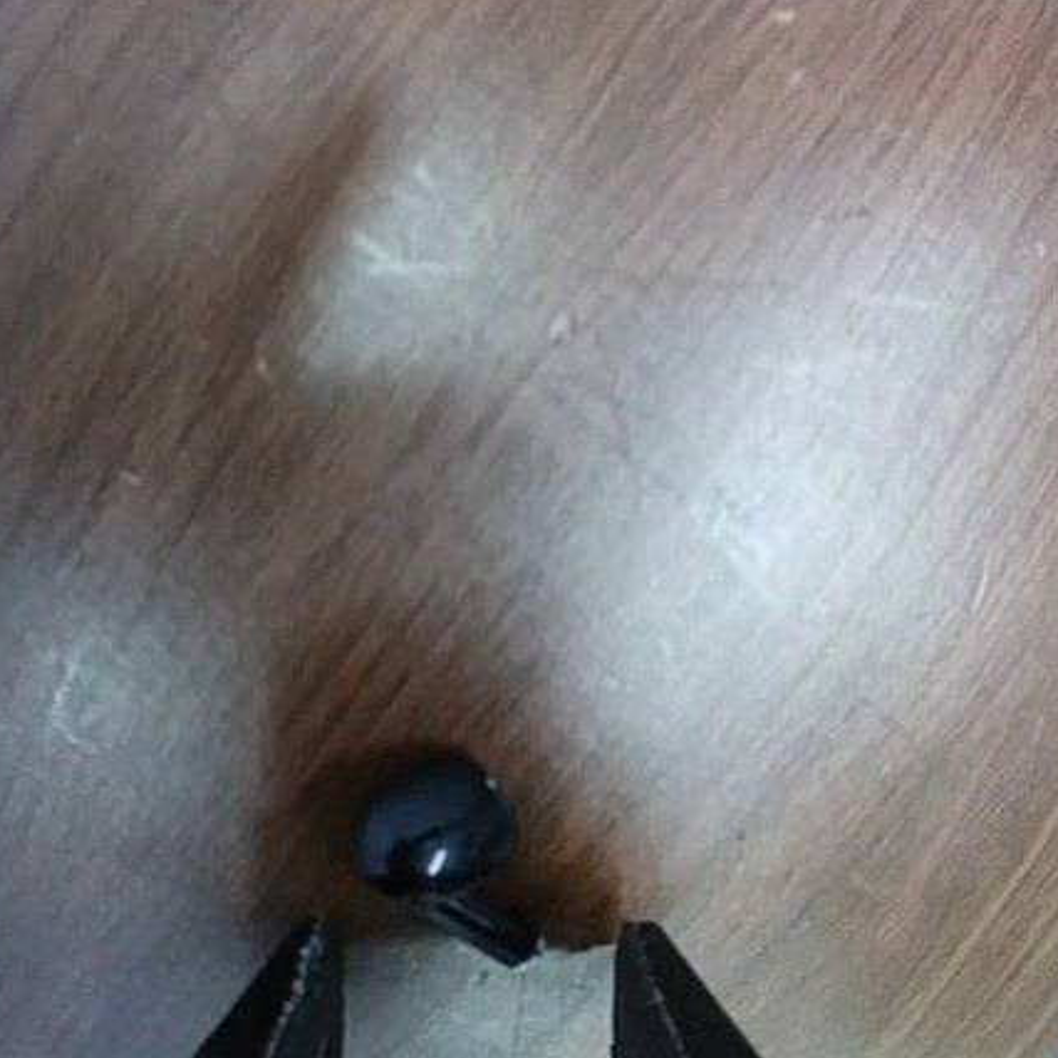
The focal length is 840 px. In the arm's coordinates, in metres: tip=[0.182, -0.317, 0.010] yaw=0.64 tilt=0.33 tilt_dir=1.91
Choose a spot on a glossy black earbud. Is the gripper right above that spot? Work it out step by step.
Glossy black earbud: pixel (434, 836)
Going straight down, the gripper lands at: (479, 961)
Offset right in the picture ≈ -0.005 m
Offset up in the picture ≈ 0.020 m
Picture right, in the arm's axes = (cos(yaw), sin(yaw)) = (cos(0.64), sin(0.64)) = (0.802, 0.597)
Picture up, in the arm's axes = (-sin(yaw), cos(yaw)) = (-0.597, 0.802)
Move = offset right · picture right + offset up · picture up = -0.005 · (0.802, 0.597) + 0.020 · (-0.597, 0.802) = (-0.016, 0.013) m
New position = tip + move = (0.182, -0.317) + (-0.016, 0.013) = (0.166, -0.304) m
Distance to move = √((-0.016)² + 0.013²) = 0.021 m
Lined up (within 0.02 m)? 0.021 ≥ 0.02, so no
